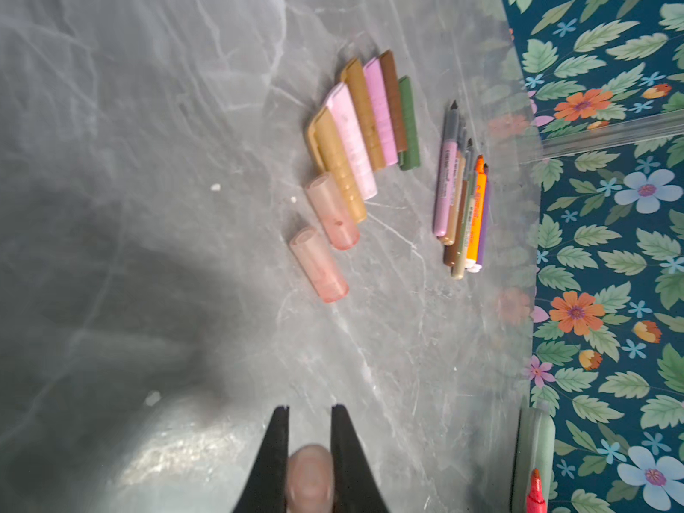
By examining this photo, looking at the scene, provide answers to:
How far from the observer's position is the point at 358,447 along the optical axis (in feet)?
0.244

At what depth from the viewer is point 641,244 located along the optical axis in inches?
25.34

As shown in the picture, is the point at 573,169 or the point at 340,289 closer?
the point at 340,289

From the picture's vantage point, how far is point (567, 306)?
2.257 feet

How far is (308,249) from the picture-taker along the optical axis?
0.131 meters

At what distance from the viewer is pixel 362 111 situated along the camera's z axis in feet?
0.540

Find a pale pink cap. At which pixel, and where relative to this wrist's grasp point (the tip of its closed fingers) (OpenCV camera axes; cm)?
(309,477), offset (0.3, -0.5, -2.9)

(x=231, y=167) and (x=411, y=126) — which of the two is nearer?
(x=231, y=167)

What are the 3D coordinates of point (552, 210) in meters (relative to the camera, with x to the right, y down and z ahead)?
(0.500, -0.104, 0.746)

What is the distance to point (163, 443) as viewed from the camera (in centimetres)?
9.4

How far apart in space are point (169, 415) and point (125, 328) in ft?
0.112

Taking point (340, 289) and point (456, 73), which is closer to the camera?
point (340, 289)

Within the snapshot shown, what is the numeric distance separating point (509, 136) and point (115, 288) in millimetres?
546

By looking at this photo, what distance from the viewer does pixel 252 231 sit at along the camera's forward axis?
121mm

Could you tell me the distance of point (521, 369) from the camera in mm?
569

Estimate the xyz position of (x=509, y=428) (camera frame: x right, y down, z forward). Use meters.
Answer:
(0.272, 0.265, 0.500)

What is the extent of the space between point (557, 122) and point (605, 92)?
0.289 ft

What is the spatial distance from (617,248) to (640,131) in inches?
9.08
